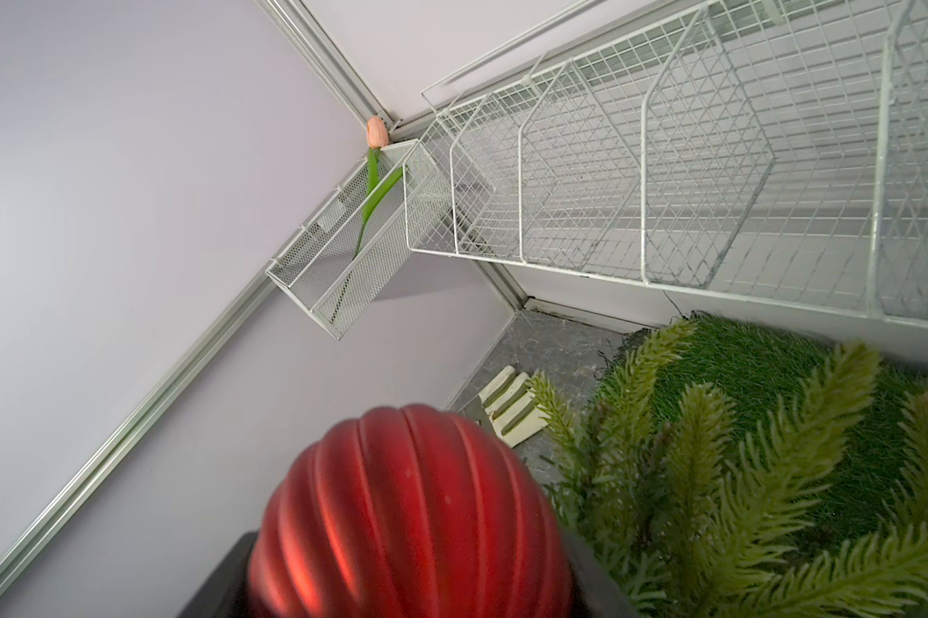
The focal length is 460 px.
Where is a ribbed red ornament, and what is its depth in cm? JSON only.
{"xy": [409, 581], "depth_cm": 6.3}
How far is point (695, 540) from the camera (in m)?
0.169
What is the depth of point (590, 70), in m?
0.377
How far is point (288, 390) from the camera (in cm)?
75.6
